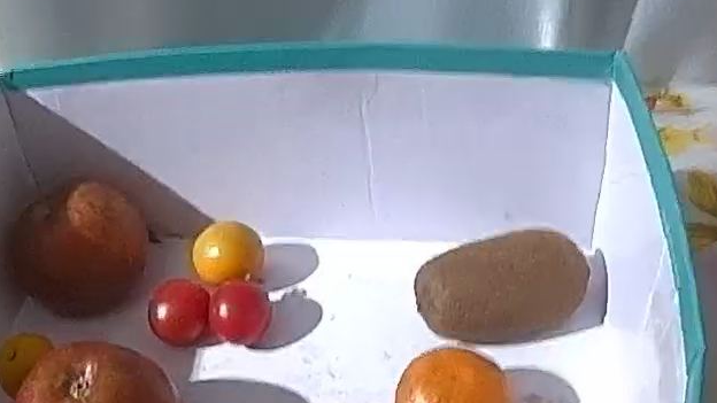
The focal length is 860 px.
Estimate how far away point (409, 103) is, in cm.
35.7
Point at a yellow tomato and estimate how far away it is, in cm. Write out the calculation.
Position in the image: (228, 249)
Edges: (191, 253), (264, 253)
Size in pixels = 264 - 191 = 73 px
True size: about 3.4 cm
Depth = focal length * true size / size in pixels = 860 * 3.4 / 73 = 40.1 cm
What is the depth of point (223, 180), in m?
0.39
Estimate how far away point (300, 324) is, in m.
0.38
